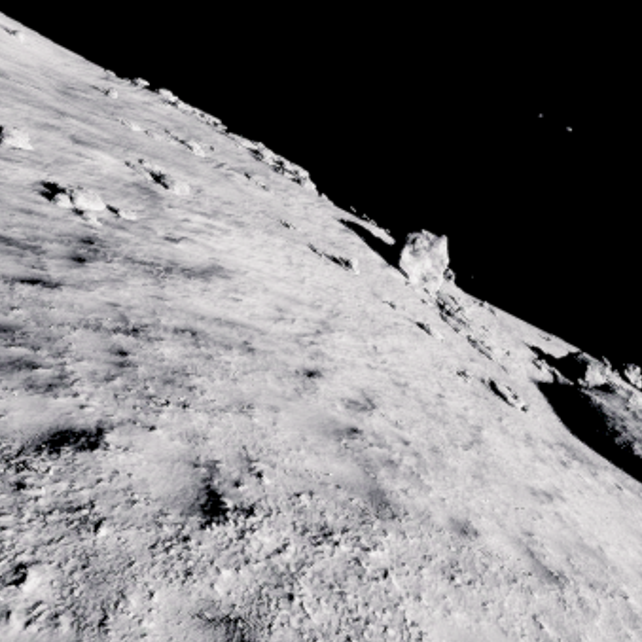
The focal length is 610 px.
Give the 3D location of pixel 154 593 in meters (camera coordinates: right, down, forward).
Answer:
(-0.80, 1.37, 3.55)

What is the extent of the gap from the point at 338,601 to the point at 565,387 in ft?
101

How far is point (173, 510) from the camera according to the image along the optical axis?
4.35 m

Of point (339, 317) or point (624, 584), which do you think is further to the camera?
point (339, 317)

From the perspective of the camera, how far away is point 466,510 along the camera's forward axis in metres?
7.39

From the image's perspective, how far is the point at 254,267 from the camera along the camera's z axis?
17065 millimetres

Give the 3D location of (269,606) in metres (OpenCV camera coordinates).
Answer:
(-0.24, 1.60, 3.83)

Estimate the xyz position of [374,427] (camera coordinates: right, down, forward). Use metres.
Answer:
(0.83, 1.46, 8.87)

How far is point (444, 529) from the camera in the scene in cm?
641

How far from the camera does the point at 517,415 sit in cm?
1972

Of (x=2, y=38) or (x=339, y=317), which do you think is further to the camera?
(x=2, y=38)

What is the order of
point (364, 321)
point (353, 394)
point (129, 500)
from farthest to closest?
point (364, 321)
point (353, 394)
point (129, 500)

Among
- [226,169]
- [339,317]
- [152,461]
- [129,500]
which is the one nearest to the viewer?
[129,500]

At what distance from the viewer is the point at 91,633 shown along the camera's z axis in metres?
3.15

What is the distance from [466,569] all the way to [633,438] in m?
22.0

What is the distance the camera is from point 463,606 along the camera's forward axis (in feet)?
16.4

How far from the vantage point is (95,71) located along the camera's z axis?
39.2m

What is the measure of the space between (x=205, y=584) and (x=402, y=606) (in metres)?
1.54

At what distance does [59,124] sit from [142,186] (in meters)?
4.46

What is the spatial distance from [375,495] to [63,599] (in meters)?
3.59

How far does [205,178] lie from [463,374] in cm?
1356

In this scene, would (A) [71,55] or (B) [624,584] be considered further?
(A) [71,55]

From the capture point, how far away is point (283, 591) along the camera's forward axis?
404 cm
